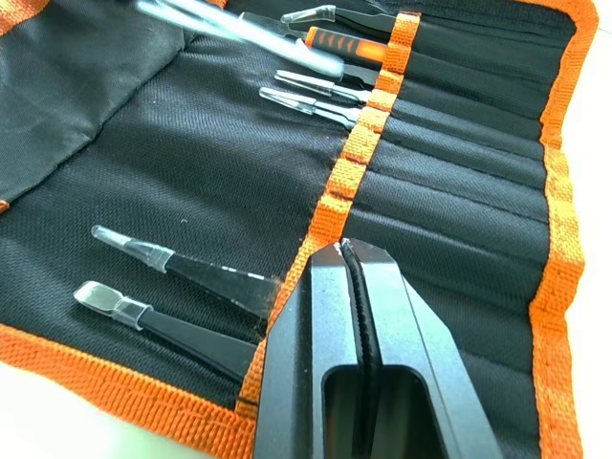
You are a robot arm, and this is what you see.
[INFO] the spot at pixel (533,168) camera depth: 125 mm.
[INFO] camera-to-spot at pixel (586,67) distance: 145 mm.
[INFO] the spot at pixel (79,53) camera depth: 132 mm.
[INFO] deeper object, the spot at pixel (305,80) vs the spot at pixel (76,182): The spot at pixel (305,80).
[INFO] the spot at pixel (22,16) z distance from camera: 130 mm.
[INFO] measured depth of the spot at pixel (142,84): 136 mm.
[INFO] the spot at pixel (533,168)–the spot at pixel (142,84) distance: 141 mm.
[INFO] 3D dist the spot at pixel (22,16) to the spot at pixel (305,80): 102 mm.
